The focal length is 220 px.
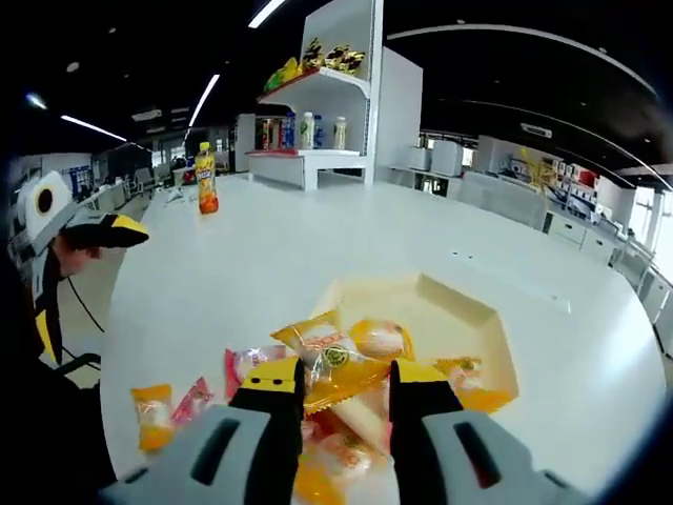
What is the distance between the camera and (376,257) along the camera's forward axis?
376 millimetres

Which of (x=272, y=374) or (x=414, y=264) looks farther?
(x=414, y=264)

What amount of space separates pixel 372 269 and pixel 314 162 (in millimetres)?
642

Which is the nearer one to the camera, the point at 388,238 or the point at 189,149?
the point at 388,238

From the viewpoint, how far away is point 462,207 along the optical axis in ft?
2.653

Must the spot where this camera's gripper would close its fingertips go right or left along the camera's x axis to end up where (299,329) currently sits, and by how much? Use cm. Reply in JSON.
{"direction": "left", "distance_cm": 3.8}

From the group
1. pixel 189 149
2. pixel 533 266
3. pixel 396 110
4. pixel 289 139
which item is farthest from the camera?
pixel 189 149

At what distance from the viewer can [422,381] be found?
79mm

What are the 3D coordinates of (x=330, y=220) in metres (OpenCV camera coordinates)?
(-0.037, -0.081, 0.541)

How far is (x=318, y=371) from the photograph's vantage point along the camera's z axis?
9.7 cm

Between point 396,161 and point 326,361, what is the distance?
3.029 metres

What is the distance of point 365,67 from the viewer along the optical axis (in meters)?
0.792

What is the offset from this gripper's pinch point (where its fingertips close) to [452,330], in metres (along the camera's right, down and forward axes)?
(0.105, 0.029, 0.084)

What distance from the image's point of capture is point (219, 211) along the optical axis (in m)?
0.592

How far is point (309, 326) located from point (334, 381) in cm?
3.6

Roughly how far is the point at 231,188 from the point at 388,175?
220.8cm

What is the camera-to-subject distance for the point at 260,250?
1.232 ft

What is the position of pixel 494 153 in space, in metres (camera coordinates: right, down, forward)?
(4.066, -2.739, 4.610)

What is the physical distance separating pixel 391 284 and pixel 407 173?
10.057 feet

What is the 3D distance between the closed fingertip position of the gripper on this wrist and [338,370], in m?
0.034

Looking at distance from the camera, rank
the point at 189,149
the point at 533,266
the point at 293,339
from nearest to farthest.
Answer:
the point at 293,339 → the point at 533,266 → the point at 189,149

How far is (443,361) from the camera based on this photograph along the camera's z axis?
0.165 metres

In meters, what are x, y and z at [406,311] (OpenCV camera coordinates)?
(0.070, 0.068, 0.244)

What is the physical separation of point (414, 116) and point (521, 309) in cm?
336.9

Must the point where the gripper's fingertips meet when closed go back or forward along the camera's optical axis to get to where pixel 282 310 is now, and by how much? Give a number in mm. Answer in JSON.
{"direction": "forward", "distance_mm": 116}

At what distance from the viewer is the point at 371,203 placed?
714mm

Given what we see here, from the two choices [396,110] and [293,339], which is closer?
[293,339]
